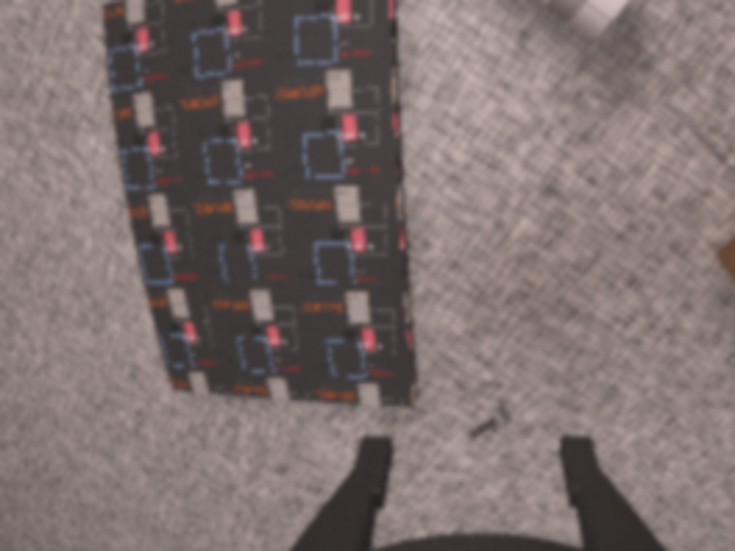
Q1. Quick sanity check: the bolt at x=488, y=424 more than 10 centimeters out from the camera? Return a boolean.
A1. true

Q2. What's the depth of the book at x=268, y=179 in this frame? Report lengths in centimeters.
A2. About 28.5 centimeters from the camera.

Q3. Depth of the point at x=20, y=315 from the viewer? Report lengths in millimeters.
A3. Close to 386 millimeters.

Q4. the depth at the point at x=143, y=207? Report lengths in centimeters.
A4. That's 31.0 centimeters.

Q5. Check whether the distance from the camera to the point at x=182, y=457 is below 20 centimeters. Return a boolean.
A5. false

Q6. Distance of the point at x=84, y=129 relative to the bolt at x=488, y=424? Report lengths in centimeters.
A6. They're about 28.4 centimeters apart.

